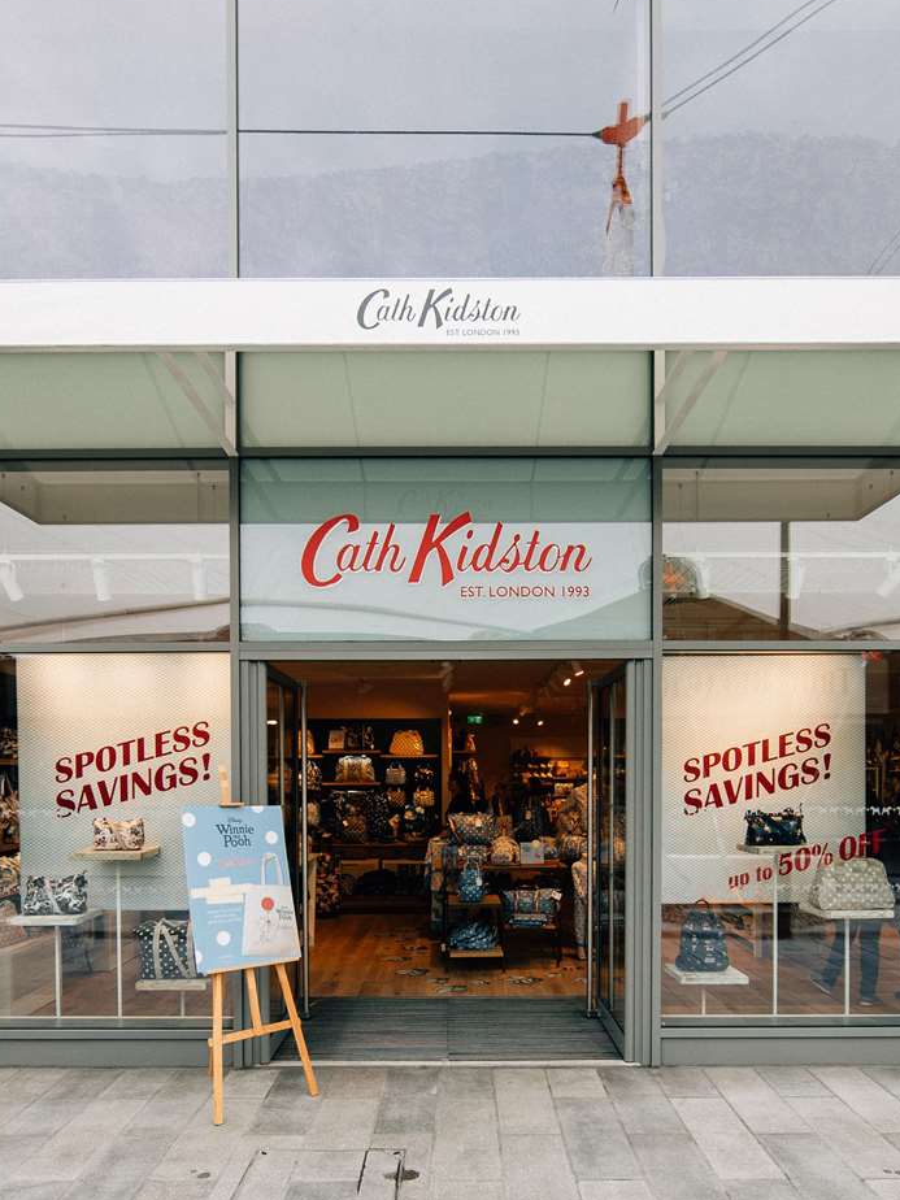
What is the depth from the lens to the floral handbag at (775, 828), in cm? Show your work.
Edge pixels: (743, 838), (805, 834)
True size across the view ≈ 38.0 cm
Size in pixels = sqrt((805 - 743)^2 + (838 - 834)^2) = 62 px
Focal length ≈ 1000 px
Depth = focal length * true size / size in pixels = 1000 * 38.0 / 62 = 612.9 cm
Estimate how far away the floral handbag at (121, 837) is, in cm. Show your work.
Edge pixels: (92, 835), (145, 834)
True size across the view ≈ 32.3 cm
Size in pixels = sqrt((145 - 92)^2 + (835 - 834)^2) = 53 px
Depth = focal length * true size / size in pixels = 1000 * 32.3 / 53 = 609.4 cm
